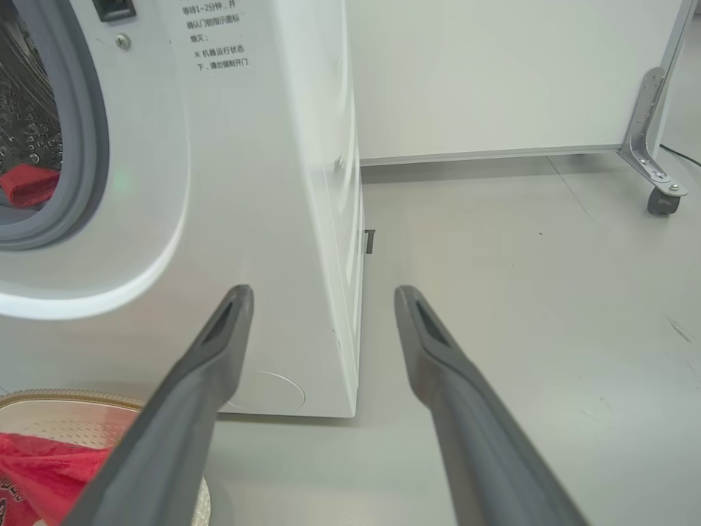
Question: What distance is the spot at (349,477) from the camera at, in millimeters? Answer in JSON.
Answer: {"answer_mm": 402}

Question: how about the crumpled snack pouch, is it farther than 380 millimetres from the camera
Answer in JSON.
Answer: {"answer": null}

